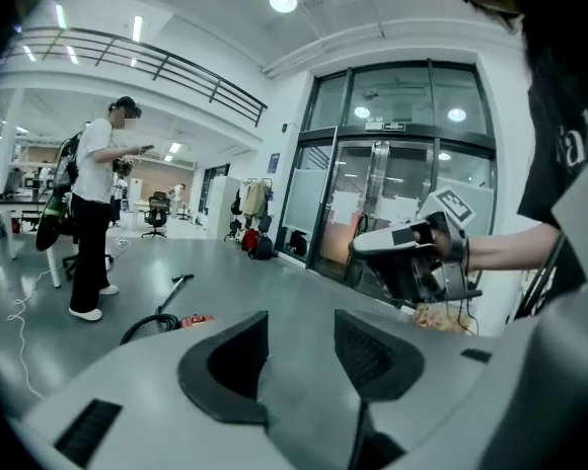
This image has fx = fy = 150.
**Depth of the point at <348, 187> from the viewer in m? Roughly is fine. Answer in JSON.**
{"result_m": 2.4}

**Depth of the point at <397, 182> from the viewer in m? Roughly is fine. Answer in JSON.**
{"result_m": 1.9}

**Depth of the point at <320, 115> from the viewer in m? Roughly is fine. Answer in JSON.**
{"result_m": 2.9}

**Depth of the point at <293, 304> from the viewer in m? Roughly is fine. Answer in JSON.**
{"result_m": 1.7}

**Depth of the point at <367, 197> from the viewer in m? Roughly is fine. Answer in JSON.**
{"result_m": 2.2}

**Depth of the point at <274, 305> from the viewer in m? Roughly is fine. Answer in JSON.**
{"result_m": 1.6}

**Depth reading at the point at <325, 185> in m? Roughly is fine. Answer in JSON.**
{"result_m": 2.6}

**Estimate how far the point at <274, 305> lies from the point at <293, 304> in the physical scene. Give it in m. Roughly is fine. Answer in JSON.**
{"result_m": 0.2}

